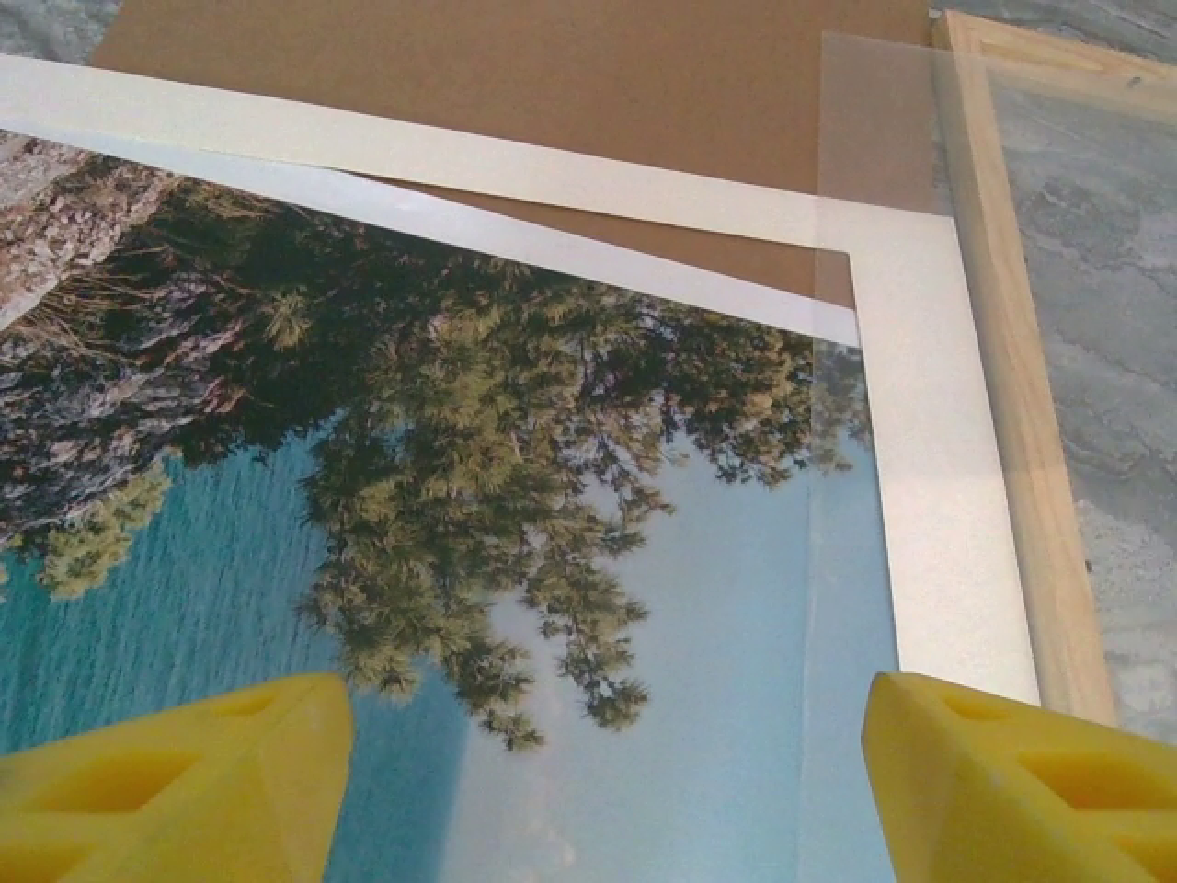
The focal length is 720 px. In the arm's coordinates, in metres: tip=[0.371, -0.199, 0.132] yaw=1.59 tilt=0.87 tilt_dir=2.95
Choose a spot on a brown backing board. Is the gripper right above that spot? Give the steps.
Brown backing board: at (685, 87)
Spot straight below the gripper: (510, 728)
Offset right in the image ~ 0.056 m
Offset up in the image ~ 0.238 m
Image right, in the arm's axes = (cos(yaw), sin(yaw)) = (cos(1.59), sin(1.59)) = (-0.019, 1.000)
Image up, in the arm's axes = (-sin(yaw), cos(yaw)) = (-1.000, -0.019)
Move = offset right * image right + offset up * image up = 0.056 * (-0.019, 1.000) + 0.238 * (-1.000, -0.019) = (-0.239, 0.051) m
New position = tip + move = (0.371, -0.199) + (-0.239, 0.051) = (0.132, -0.148) m
Distance to move = sqrt((-0.239)**2 + 0.051**2) = 0.244 m
Lined up (within 0.02 m)? 0.244 >= 0.02, so no
